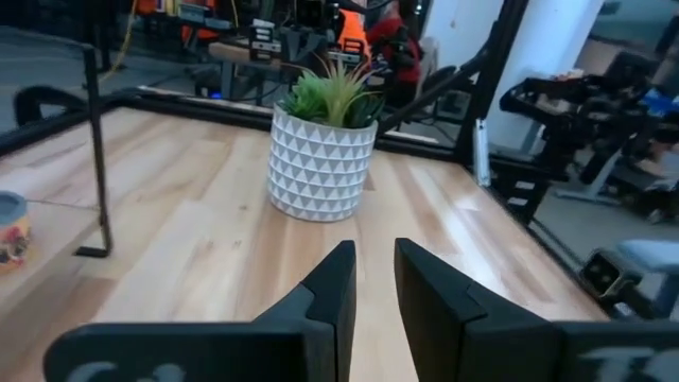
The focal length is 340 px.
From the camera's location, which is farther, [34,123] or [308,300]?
[34,123]

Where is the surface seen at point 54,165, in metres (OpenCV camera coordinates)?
(-0.365, -0.038, 0.430)

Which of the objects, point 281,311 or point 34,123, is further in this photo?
point 34,123

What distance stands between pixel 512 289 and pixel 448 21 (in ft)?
13.879

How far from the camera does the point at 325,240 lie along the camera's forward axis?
16.05 inches

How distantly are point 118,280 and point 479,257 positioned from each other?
0.398 meters

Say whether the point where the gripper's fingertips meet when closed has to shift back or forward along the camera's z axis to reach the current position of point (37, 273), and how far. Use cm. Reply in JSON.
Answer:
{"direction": "forward", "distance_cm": 11.8}

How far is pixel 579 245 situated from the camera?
246.8 centimetres

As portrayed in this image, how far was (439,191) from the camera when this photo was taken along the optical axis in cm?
61.3

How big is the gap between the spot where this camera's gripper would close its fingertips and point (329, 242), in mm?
299

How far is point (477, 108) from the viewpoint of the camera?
2.445 ft

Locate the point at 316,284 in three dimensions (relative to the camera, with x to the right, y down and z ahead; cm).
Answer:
(-0.6, 1.9, 7.3)

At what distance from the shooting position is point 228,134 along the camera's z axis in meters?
0.659

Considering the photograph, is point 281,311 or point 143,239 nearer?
point 281,311

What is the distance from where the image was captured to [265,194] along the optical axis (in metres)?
0.477

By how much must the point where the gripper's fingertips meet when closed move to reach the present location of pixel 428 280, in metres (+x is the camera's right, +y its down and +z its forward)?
(0.008, 0.000, -0.035)

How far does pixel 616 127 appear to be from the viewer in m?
0.626

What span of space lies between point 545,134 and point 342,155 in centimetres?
65.3

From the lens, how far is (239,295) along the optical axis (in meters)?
0.305

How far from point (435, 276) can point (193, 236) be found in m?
0.340

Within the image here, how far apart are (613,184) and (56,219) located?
171.84 inches

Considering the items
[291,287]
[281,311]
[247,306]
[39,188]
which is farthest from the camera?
[39,188]

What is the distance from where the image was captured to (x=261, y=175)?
52.6 centimetres

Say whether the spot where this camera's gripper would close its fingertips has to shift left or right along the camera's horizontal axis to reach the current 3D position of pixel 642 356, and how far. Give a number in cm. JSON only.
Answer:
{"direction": "right", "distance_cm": 2.1}

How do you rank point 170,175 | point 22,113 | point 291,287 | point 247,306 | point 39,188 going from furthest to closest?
point 22,113 > point 170,175 > point 39,188 > point 291,287 > point 247,306

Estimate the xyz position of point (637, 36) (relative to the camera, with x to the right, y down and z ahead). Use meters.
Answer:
(3.471, -1.870, 4.012)

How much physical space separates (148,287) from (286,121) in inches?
8.59
